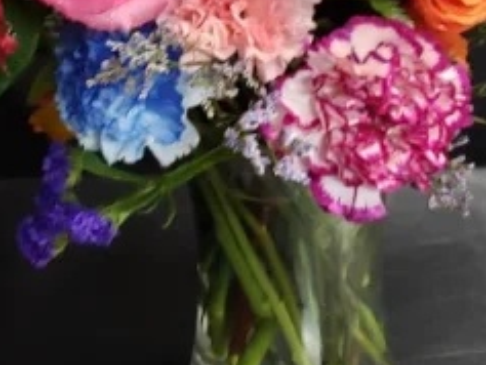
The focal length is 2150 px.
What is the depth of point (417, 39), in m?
0.79
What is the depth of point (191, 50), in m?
0.79
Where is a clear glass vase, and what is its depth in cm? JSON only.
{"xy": [286, 353], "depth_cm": 92.9}
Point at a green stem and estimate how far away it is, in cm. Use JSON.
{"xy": [284, 320], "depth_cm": 91.8}
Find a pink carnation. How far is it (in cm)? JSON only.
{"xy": [372, 113], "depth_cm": 77.8}
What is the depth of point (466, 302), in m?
1.14
